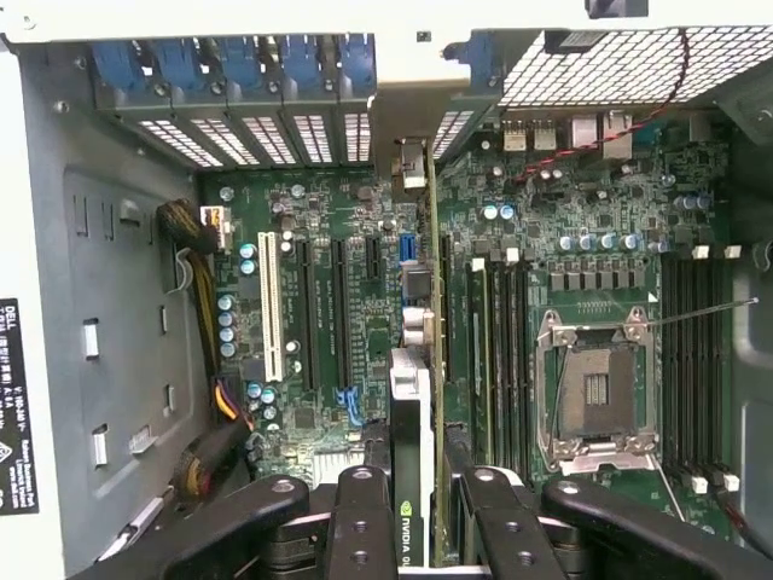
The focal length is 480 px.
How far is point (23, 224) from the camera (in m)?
0.14
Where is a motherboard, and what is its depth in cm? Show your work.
Pixel: (568, 256)
Opposite edges: (219, 321), (728, 335)
Size in the image = √((728 − 219)² + (335 − 321)²) = 509 px
Real size ≈ 31.7 cm
Distance = focal length × real size / size in the image = 480 × 31.7 / 509 = 29.9 cm
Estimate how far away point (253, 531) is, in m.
0.09
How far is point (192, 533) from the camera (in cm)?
8.3
